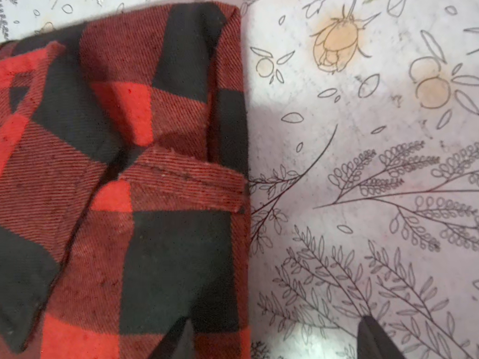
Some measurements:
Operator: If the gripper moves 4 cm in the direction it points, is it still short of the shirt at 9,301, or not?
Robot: Nope.
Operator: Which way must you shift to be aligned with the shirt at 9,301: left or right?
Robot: Left.
